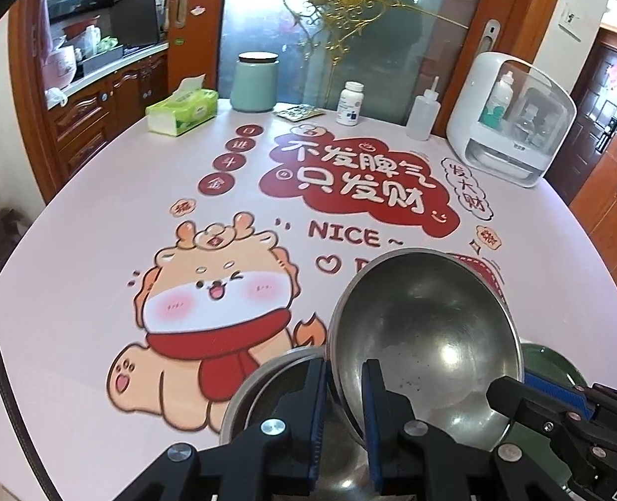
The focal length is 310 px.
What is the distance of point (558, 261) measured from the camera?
43.6 centimetres

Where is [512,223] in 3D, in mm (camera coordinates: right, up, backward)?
(384, 63, -488)

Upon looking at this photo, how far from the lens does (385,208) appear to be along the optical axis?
44.4 centimetres

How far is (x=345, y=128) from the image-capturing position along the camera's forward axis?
643 millimetres

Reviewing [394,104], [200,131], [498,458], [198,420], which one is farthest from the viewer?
[394,104]

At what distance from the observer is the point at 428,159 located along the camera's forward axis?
0.602 meters

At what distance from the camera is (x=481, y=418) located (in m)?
0.119

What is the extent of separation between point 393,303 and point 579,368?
1.235ft

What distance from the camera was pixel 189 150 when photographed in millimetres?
506

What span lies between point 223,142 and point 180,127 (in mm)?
107

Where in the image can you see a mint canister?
(256, 83)

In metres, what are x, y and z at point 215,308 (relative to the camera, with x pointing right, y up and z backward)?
(-0.093, -0.055, -0.291)

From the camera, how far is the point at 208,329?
27.4 centimetres

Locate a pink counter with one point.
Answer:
[68,332]

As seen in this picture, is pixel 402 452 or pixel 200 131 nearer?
pixel 402 452

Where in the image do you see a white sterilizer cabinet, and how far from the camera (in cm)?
[508, 120], 54.3 cm

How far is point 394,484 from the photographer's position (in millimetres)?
55

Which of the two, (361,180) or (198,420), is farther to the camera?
(361,180)

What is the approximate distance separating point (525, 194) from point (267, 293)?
2.169 feet

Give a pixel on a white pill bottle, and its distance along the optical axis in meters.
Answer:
[352,104], 0.620 meters

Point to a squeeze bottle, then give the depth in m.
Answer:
(420, 115), 0.634 m

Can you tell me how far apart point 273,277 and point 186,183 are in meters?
0.225

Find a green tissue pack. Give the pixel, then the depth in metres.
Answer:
(182, 112), 0.520 metres
